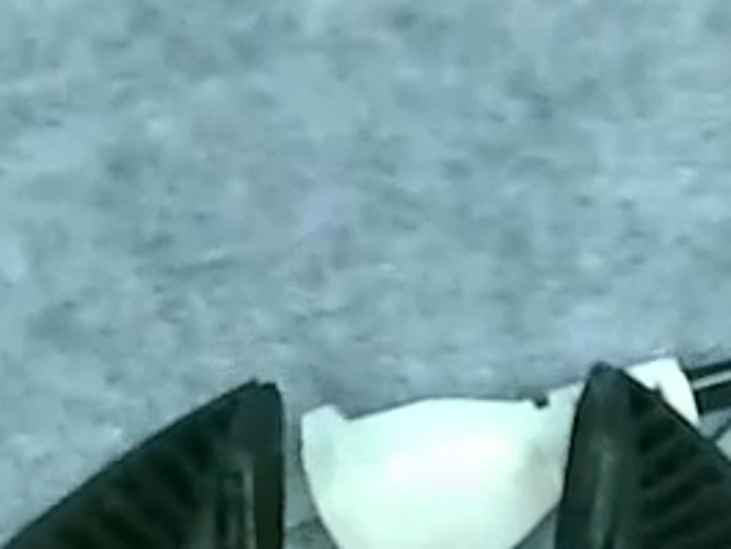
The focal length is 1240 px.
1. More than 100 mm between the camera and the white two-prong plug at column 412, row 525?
yes
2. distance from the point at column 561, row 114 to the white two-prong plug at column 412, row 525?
52 mm
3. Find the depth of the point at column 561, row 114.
135 mm
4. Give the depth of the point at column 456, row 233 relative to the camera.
143 mm
